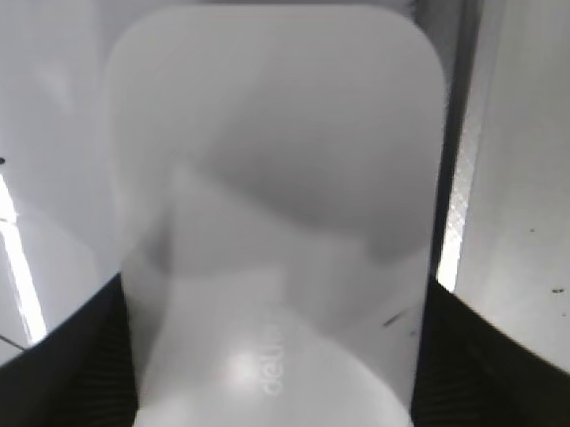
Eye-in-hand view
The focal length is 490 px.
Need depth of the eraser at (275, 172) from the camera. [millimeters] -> About 91 mm.
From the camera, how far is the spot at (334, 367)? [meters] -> About 0.104 m.
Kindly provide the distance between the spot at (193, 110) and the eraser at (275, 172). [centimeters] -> About 1.9 cm.
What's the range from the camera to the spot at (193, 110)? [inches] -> About 3.5 in.
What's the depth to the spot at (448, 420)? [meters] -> About 0.088 m.
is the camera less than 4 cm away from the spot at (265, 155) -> Nope.
